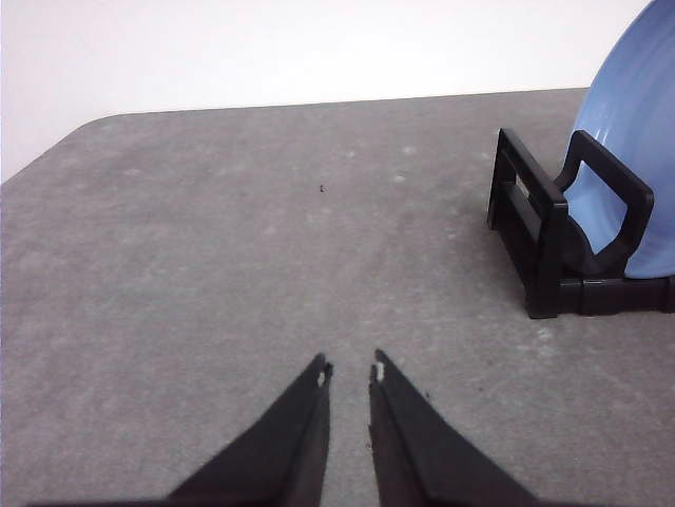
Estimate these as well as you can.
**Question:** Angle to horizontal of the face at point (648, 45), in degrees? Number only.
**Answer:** 83

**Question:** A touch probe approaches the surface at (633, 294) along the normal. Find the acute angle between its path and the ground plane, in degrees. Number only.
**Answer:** 2

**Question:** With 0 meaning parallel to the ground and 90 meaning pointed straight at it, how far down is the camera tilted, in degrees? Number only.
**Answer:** 34

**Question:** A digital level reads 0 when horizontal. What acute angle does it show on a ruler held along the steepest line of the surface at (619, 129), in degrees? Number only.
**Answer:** 61

